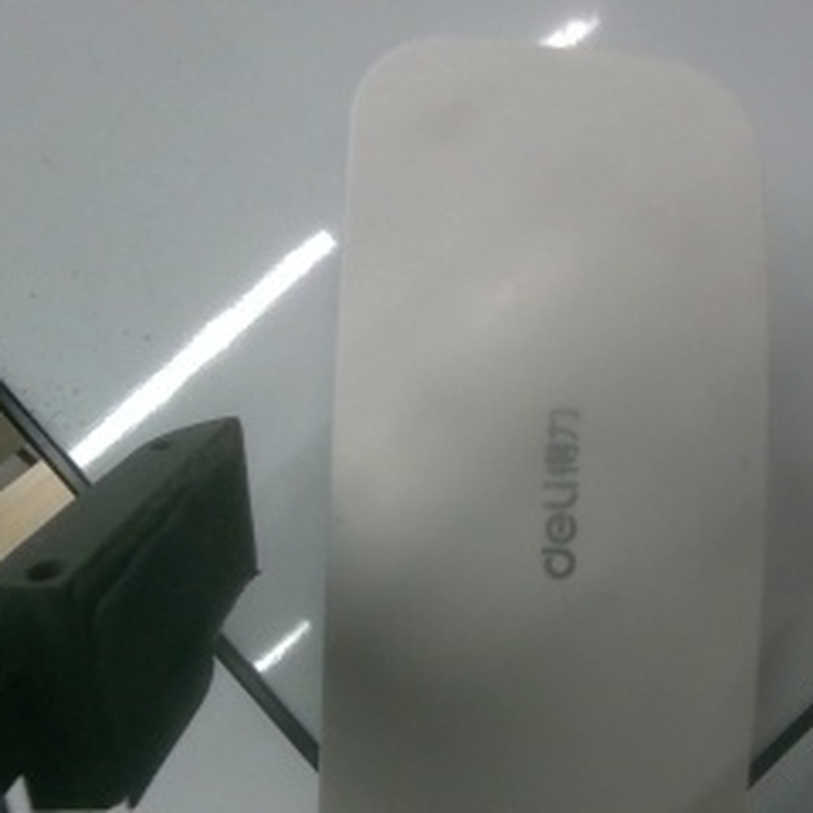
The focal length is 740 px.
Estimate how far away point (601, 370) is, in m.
0.096
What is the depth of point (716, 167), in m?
0.101
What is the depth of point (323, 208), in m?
0.124
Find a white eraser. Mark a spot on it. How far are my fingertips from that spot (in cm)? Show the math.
Where the fingertips would meet: at (547, 455), depth ~ 11.4 cm
White eraser: at (550, 381), depth ~ 9.5 cm
Ahead = object depth - fingertip depth = 9.5 - 11.4 = -1.9 cm
Right of the fingertips ~ -0.1 cm
Down from the fingertips ~ -1.1 cm
Total distance = sqrt(ahead**2 + right**2 + down**2) = sqrt((-1.9)**2 + (-0.1)**2 + (-1.1)**2) = 2.2 cm
